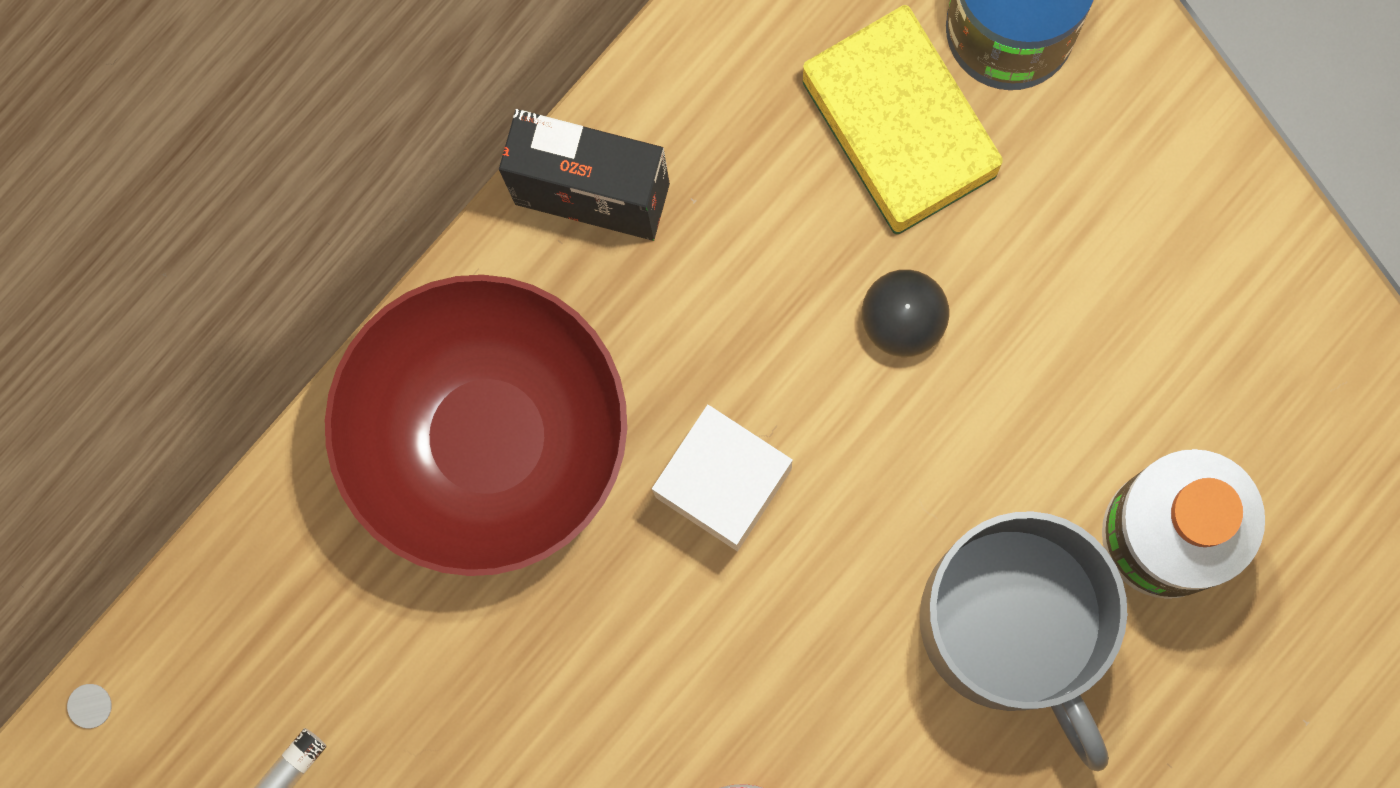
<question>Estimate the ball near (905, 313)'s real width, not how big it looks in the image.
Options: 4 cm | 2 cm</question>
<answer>4 cm</answer>
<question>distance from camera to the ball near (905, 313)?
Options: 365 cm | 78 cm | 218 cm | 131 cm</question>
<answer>131 cm</answer>
